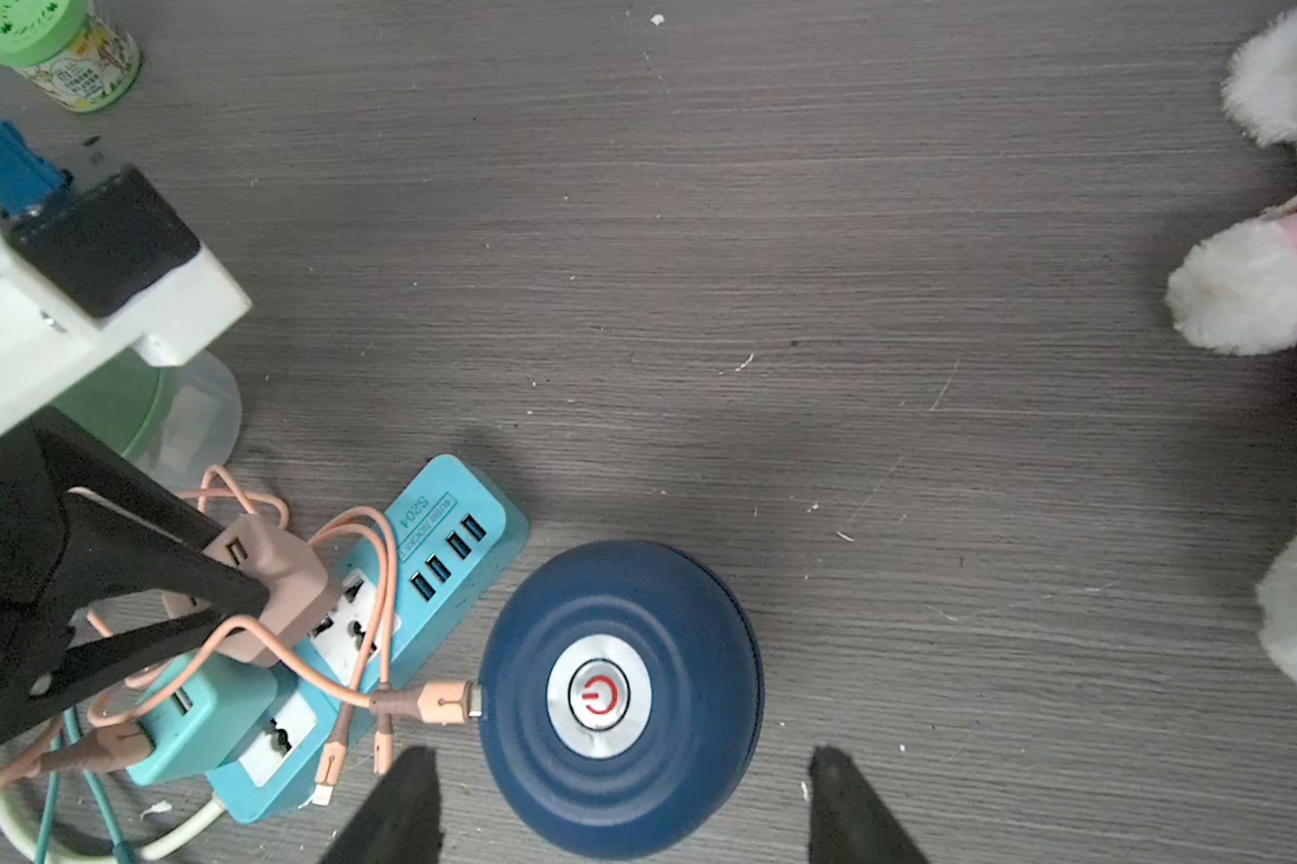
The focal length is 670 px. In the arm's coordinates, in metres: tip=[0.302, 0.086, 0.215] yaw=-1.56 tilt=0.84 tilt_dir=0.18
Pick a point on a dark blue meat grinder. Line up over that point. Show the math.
Dark blue meat grinder: at (624, 695)
Going straight down, the gripper lands at: (715, 729)
Error right in the image ~ -0.025 m
Error up in the image ~ 0.007 m
Image right, in the arm's axes = (cos(yaw), sin(yaw)) = (cos(-1.56), sin(-1.56)) = (0.011, -1.000)
Image up, in the arm's axes = (-sin(yaw), cos(yaw)) = (1.000, 0.011)
Move = error right * image right + error up * image up = -0.025 * (0.011, -1.000) + 0.007 * (1.000, 0.011) = (0.007, 0.025) m
Goal = tip + move = (0.302, 0.086) + (0.007, 0.025) = (0.309, 0.111) m
Distance to move = sqrt(0.007**2 + 0.025**2) = 0.026 m
Lined up before the move (within 0.02 m)? 0.026 >= 0.02, so no
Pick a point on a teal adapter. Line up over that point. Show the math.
Teal adapter: at (199, 717)
Going straight down, the gripper lands at: (715, 729)
Error right in the image ~ -0.185 m
Error up in the image ~ -0.003 m
Image right, in the arm's axes = (cos(yaw), sin(yaw)) = (cos(-1.56), sin(-1.56)) = (0.011, -1.000)
Image up, in the arm's axes = (-sin(yaw), cos(yaw)) = (1.000, 0.011)
Move = error right * image right + error up * image up = -0.185 * (0.011, -1.000) + (-0.003) * (1.000, 0.011) = (-0.005, 0.185) m
Goal = tip + move = (0.302, 0.086) + (-0.005, 0.185) = (0.297, 0.271) m
Distance to move = sqrt((-0.005)**2 + 0.185**2) = 0.185 m
Lined up before the move (within 0.02 m)? 0.185 >= 0.02, so no
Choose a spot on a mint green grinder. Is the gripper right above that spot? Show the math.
Mint green grinder: at (147, 418)
Going straight down, the gripper lands at: (715, 729)
Error right in the image ~ -0.250 m
Error up in the image ~ 0.108 m
Image right, in the arm's axes = (cos(yaw), sin(yaw)) = (cos(-1.56), sin(-1.56)) = (0.011, -1.000)
Image up, in the arm's axes = (-sin(yaw), cos(yaw)) = (1.000, 0.011)
Move = error right * image right + error up * image up = -0.250 * (0.011, -1.000) + 0.108 * (1.000, 0.011) = (0.105, 0.251) m
Goal = tip + move = (0.302, 0.086) + (0.105, 0.251) = (0.407, 0.337) m
Distance to move = sqrt(0.105**2 + 0.251**2) = 0.272 m
Lined up (within 0.02 m)? 0.272 >= 0.02, so no
